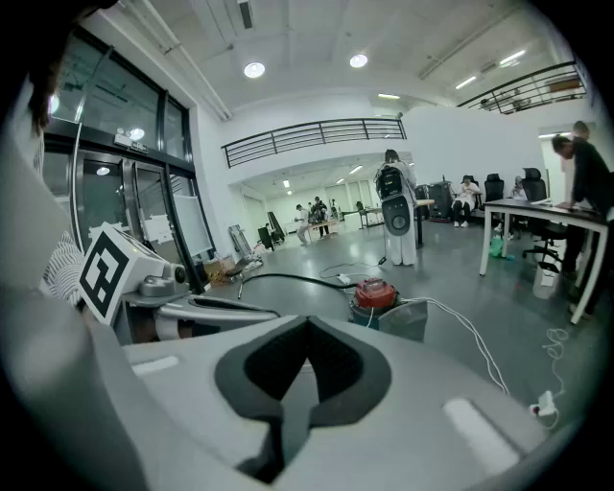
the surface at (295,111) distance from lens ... 3.61 m
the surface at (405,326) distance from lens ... 0.61 m
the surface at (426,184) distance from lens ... 3.41 m
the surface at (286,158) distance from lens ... 3.88 m
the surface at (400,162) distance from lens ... 1.39 m
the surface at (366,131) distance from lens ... 3.86 m
